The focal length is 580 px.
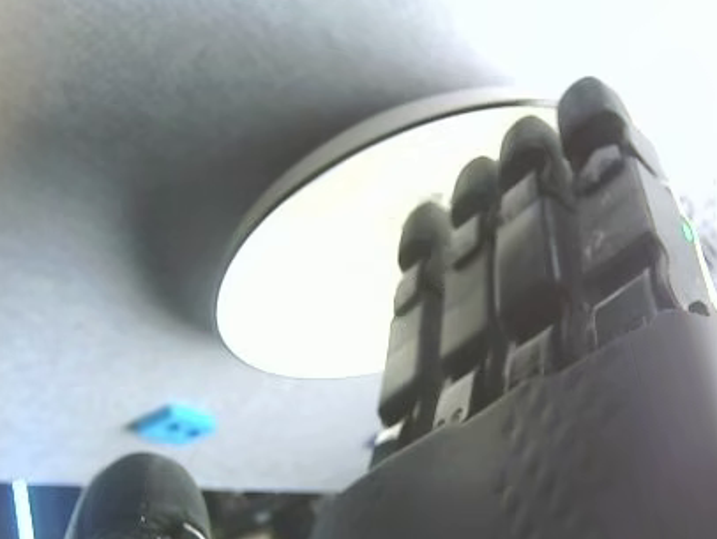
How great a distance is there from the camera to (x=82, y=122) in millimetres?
180

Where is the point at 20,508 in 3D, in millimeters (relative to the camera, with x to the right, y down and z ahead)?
(-308, 220, 559)

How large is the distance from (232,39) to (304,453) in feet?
1.253

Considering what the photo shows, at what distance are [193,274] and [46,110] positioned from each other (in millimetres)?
87

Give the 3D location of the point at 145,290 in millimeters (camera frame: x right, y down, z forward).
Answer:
(-83, 9, 246)

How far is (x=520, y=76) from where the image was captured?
0.217 m

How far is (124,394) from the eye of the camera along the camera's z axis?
30.6cm

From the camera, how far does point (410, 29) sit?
18.6cm

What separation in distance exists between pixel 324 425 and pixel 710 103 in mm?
336

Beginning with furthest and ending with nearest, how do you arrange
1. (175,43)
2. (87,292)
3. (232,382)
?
(232,382) → (87,292) → (175,43)

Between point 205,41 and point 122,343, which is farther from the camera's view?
point 122,343

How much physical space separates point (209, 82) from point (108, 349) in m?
0.142

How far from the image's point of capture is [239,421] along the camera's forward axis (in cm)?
38.5

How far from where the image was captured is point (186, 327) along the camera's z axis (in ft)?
0.908

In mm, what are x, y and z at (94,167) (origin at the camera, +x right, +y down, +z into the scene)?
(-78, -30, 192)

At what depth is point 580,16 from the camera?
204 mm

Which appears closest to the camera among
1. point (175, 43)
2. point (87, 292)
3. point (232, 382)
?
point (175, 43)

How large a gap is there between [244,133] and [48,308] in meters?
0.105

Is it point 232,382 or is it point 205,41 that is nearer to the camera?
point 205,41

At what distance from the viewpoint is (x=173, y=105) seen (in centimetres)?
18.3

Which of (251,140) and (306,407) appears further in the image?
(306,407)

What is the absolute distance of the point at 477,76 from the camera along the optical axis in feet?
0.687
